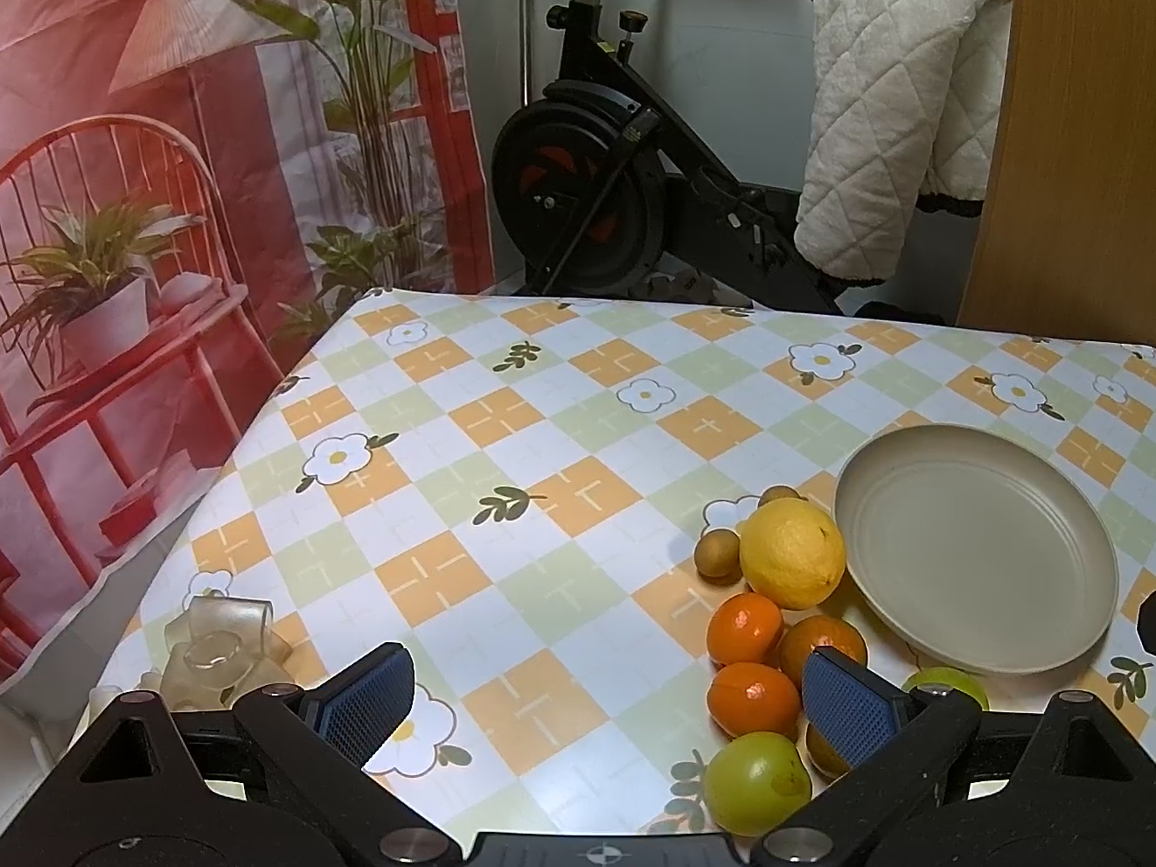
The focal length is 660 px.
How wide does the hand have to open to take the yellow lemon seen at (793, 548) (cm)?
I'd put it at 5.4 cm.
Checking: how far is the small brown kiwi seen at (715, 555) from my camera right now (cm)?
35.7 cm or so.
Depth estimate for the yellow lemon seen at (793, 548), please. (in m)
Around 0.316 m.
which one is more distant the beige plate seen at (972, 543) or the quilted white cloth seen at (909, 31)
The quilted white cloth is farther.
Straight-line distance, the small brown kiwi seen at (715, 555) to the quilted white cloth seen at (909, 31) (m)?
I'd say 0.748 m.
